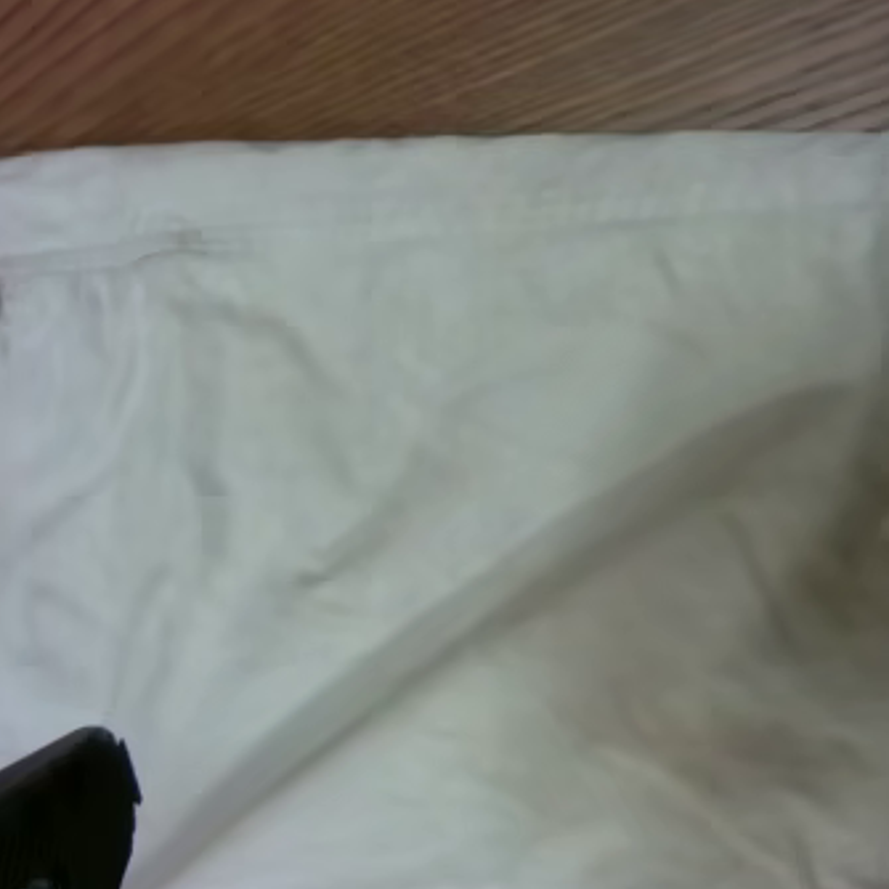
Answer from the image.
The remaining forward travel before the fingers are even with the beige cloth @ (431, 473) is 0.153 metres.
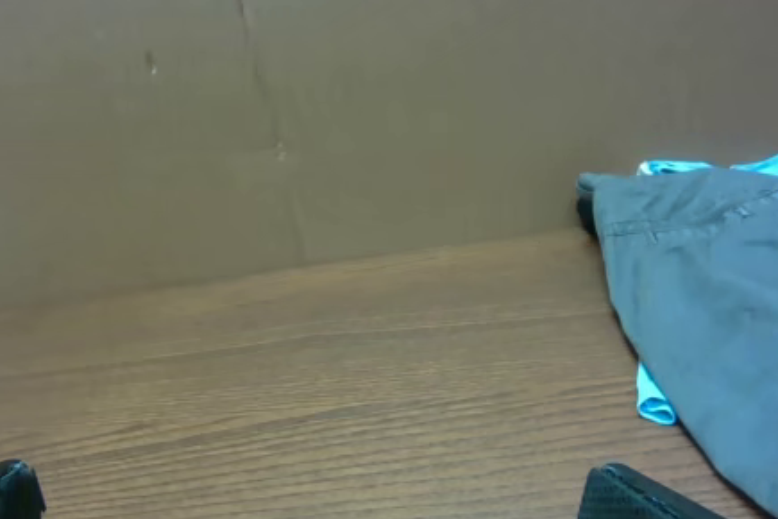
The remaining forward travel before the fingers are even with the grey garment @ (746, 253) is 0.302 metres.
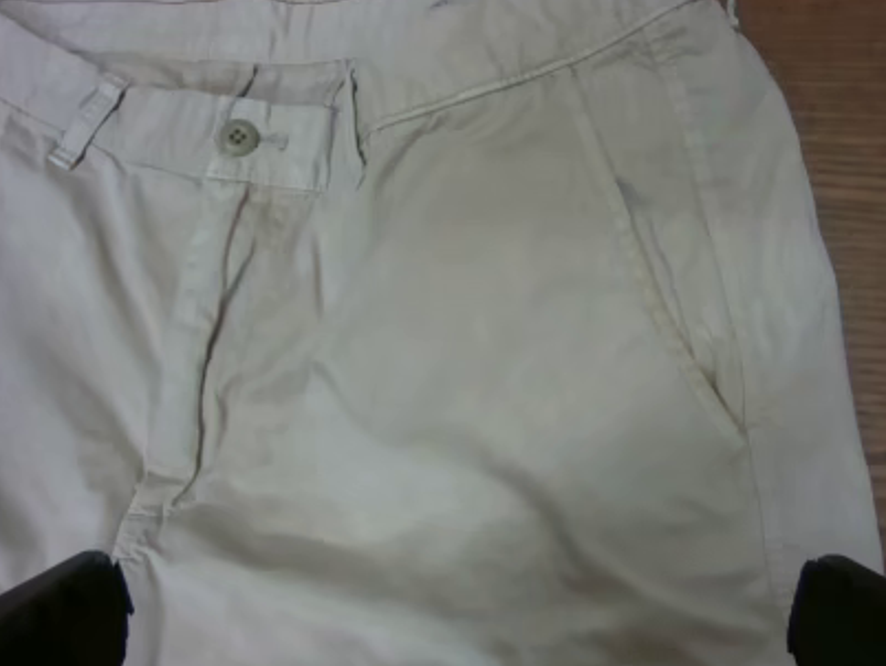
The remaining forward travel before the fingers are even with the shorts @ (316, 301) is 0.225 metres.
